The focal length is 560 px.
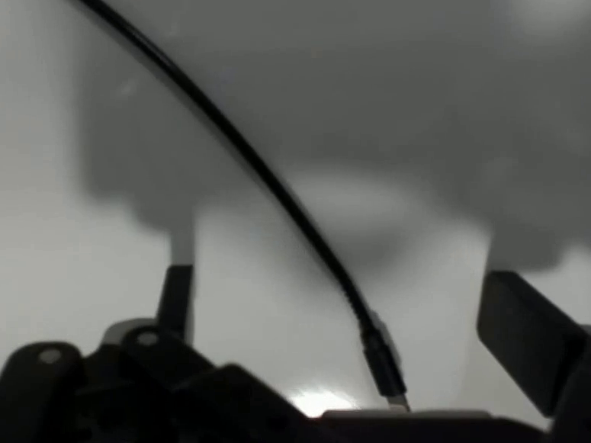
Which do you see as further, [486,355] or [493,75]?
[486,355]

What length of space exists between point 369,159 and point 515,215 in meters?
0.044

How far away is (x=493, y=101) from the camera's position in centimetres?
15.7

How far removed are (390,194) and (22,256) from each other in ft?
0.372

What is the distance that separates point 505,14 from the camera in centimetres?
15.3

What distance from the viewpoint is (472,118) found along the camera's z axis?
15.8 centimetres

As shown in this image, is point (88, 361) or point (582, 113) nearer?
point (88, 361)

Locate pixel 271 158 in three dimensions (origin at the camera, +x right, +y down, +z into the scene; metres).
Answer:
(-0.007, -0.018, 0.161)

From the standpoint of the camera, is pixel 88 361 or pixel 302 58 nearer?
pixel 88 361

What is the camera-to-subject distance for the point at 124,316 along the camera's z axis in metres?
0.173

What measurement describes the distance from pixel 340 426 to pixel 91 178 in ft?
0.355

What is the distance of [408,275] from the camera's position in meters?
0.169

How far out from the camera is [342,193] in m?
0.163

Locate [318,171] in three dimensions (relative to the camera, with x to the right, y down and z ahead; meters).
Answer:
(0.006, -0.014, 0.162)

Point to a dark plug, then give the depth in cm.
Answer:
(385, 365), 17.5 cm

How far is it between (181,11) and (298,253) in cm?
7.6

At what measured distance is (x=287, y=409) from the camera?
0.089m

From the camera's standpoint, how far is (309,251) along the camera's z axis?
0.553ft
